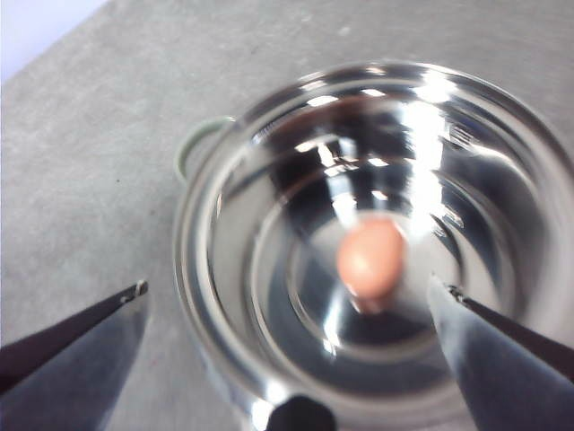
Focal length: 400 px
### In 3D, how far are the fingertips from the egg? Roughly is fine.
0.15 meters

